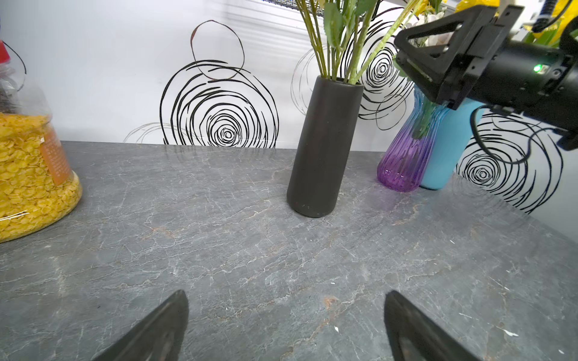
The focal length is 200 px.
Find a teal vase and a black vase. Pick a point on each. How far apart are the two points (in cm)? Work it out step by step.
Teal vase: at (454, 131), depth ~ 45.8 cm
Black vase: at (328, 131), depth ~ 29.1 cm
Offset across the image ~ 32.4 cm
Depth offset = 45.8 - 29.1 = 16.7 cm
Total distance = sqrt(offset across the image**2 + depth offset**2) = sqrt(32.4**2 + 16.7**2) = 36.5 cm
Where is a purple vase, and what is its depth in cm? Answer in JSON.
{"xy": [402, 166], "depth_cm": 48.7}
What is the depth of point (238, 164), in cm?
48.9
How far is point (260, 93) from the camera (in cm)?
56.2
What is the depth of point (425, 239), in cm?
37.6
